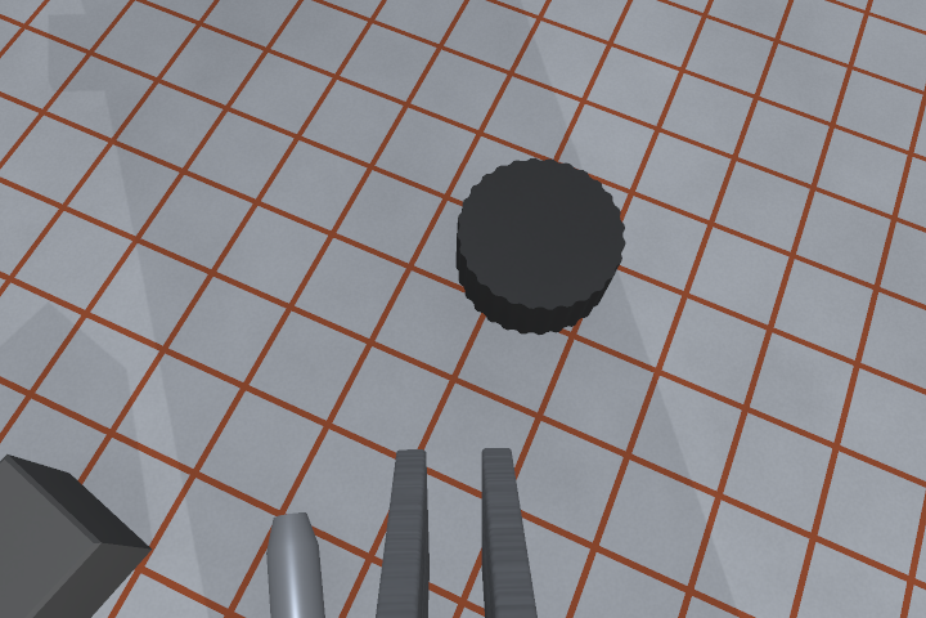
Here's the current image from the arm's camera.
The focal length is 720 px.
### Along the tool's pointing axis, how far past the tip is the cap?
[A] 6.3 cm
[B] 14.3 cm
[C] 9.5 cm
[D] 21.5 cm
A

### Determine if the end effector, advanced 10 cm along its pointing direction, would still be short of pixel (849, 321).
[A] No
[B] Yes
A

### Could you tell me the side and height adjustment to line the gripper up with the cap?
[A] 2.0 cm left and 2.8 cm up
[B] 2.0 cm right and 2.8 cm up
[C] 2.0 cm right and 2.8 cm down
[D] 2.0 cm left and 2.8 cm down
B

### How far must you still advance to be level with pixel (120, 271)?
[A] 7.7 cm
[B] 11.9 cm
A

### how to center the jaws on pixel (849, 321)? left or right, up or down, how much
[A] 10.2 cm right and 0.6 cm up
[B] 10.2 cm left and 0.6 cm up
A

